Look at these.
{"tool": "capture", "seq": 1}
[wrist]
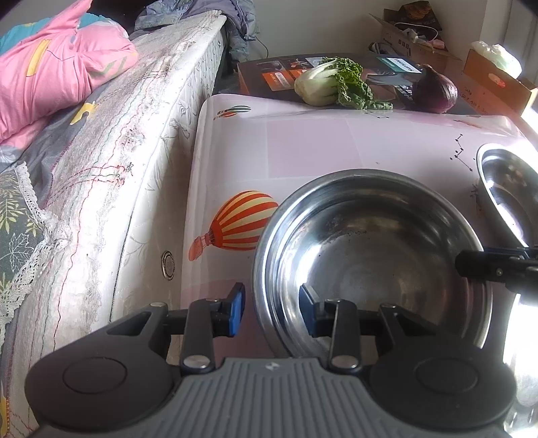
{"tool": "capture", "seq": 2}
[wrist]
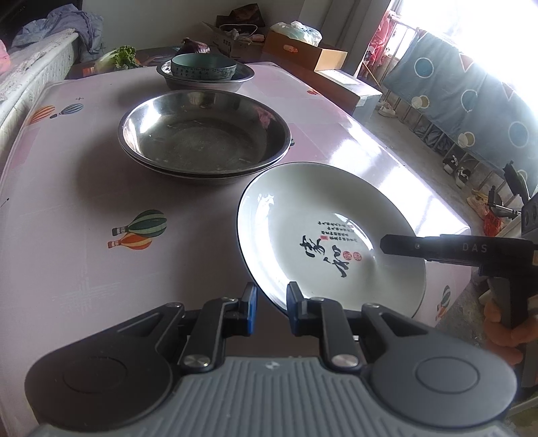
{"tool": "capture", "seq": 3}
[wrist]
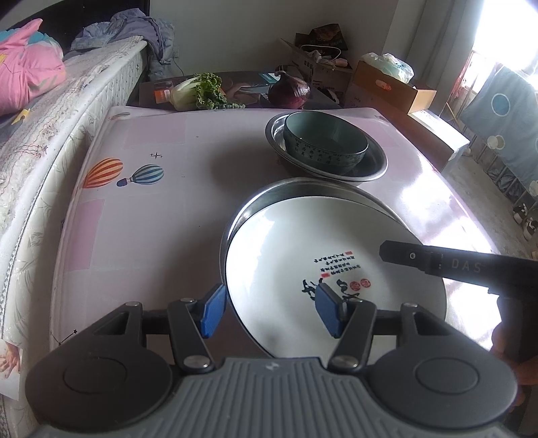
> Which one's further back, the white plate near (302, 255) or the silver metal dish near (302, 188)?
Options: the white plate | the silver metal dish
the silver metal dish
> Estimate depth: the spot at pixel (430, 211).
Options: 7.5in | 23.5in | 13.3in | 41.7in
13.3in
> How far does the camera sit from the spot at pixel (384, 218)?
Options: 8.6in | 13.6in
8.6in
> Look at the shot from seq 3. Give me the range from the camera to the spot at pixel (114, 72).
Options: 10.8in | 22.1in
22.1in
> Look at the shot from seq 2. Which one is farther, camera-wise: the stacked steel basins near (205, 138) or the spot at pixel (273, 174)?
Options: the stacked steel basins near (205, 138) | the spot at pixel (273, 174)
the stacked steel basins near (205, 138)
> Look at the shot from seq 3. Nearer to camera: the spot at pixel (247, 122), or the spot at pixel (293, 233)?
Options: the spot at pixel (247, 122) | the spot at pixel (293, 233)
the spot at pixel (293, 233)
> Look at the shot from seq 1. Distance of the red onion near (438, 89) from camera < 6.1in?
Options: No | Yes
No
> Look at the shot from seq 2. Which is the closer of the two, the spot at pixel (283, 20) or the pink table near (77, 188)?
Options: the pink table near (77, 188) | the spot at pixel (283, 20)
the pink table near (77, 188)
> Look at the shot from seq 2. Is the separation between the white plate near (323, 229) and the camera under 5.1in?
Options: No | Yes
No
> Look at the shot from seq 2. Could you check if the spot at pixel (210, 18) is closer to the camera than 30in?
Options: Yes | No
No
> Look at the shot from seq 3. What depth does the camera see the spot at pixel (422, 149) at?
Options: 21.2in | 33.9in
33.9in
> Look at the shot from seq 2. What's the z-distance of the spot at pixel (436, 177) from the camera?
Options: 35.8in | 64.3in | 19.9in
64.3in
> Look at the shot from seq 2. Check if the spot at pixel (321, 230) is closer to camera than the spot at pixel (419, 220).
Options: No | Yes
Yes
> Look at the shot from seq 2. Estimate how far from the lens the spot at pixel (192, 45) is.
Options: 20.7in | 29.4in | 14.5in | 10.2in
20.7in
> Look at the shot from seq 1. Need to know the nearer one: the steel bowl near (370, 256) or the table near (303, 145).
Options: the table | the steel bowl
the steel bowl
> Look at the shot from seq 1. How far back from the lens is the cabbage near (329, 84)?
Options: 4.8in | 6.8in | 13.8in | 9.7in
13.8in
